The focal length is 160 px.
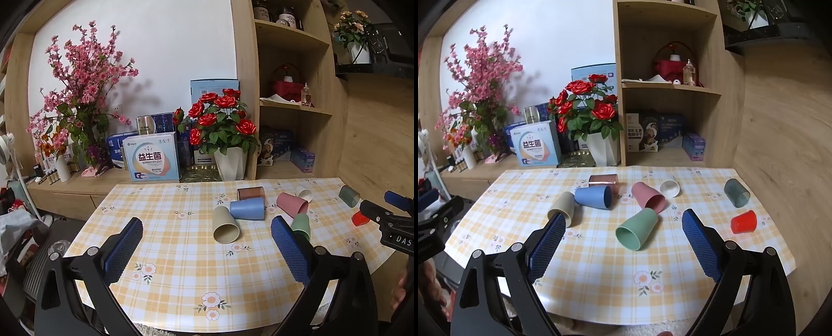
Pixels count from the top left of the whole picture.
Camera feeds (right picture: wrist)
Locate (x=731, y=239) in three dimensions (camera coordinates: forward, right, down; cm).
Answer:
(34.3, 30.5, 19.1)

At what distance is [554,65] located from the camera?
790 mm

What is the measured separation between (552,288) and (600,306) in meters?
0.118

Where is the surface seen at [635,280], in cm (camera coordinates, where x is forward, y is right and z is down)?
(28.9, 2.9, 23.7)

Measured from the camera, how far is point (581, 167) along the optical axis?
30.96 inches

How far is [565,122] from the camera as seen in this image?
0.594 m

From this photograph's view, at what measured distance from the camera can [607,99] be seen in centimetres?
63.9

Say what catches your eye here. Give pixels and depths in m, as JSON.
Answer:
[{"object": "checked tablecloth", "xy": [599, 271], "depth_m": 0.311}, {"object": "red cup", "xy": [744, 222], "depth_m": 0.335}]

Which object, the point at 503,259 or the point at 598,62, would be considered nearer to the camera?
the point at 503,259

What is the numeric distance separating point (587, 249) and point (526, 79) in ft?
3.696

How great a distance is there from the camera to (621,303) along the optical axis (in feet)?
0.796

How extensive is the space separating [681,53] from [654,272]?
977mm

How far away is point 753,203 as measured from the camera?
44.3 cm

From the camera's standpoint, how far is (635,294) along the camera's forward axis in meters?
0.260

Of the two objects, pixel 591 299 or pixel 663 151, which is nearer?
pixel 591 299

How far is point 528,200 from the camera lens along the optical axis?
1.743ft

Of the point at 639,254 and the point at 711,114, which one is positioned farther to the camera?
the point at 711,114

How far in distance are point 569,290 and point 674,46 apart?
1.045 metres
